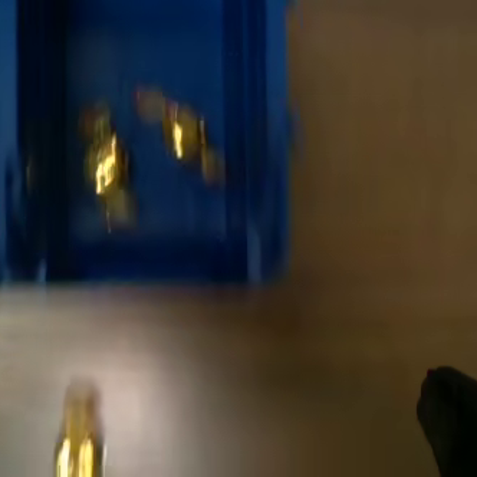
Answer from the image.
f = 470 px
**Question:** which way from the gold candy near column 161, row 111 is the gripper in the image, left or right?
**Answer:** right

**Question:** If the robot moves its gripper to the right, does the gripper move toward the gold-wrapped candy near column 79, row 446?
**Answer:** No

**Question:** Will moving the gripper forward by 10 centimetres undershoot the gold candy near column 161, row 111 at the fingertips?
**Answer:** Yes

